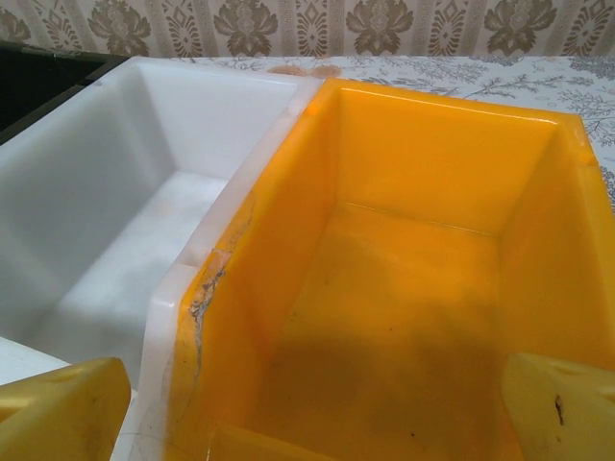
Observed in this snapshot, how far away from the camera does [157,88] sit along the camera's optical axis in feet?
0.738

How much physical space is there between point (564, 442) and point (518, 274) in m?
0.116

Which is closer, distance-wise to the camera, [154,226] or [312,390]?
[312,390]

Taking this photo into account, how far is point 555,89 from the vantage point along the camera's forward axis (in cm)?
32.9

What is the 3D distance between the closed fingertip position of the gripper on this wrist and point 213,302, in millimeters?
39

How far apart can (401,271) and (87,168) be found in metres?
0.179

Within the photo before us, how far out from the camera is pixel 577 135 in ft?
0.525

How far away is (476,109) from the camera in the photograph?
0.581 ft

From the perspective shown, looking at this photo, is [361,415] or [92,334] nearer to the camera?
[361,415]

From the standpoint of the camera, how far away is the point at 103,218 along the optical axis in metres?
0.216

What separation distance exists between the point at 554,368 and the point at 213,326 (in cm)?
8.9

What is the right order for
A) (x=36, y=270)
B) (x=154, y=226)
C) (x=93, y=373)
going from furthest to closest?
1. (x=154, y=226)
2. (x=36, y=270)
3. (x=93, y=373)

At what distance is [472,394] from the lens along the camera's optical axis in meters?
0.162

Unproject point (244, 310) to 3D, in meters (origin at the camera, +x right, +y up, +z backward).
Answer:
(-0.024, -0.029, -0.136)

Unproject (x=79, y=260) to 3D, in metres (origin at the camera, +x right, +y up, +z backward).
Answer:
(-0.128, -0.017, -0.206)

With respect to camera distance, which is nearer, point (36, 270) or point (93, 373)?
point (93, 373)

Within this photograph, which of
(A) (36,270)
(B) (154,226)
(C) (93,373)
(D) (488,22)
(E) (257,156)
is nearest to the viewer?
(C) (93,373)

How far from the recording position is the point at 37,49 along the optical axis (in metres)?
0.235

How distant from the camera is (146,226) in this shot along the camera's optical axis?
23.3cm

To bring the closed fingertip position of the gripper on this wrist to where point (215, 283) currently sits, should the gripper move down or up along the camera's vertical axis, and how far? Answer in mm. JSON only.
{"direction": "up", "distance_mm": 19}

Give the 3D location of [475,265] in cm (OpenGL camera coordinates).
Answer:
(9.1, -2.0, -20.7)

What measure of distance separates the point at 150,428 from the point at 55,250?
13.5 cm

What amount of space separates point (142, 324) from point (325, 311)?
3.66 inches

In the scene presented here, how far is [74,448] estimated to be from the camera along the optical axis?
0.074m

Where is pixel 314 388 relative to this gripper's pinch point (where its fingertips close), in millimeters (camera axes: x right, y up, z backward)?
(1, -35, -73)

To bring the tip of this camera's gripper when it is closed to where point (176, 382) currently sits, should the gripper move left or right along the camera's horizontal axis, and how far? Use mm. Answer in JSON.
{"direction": "left", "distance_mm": 38}

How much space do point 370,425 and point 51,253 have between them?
175 millimetres
